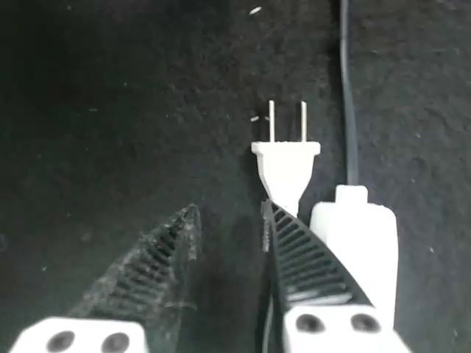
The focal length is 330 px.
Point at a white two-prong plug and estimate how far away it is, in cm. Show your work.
Location: (285, 162)
Edge pixels: (253, 141), (313, 163)
Apparent span = √((313 - 253)² + (163 - 141)²) = 64 px
True span ≈ 2.4 cm
Distance = focal length · true span / apparent span = 330 · 2.4 / 64 = 12.4 cm
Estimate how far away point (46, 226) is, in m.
0.119
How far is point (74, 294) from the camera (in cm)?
12.4
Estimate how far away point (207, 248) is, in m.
0.131
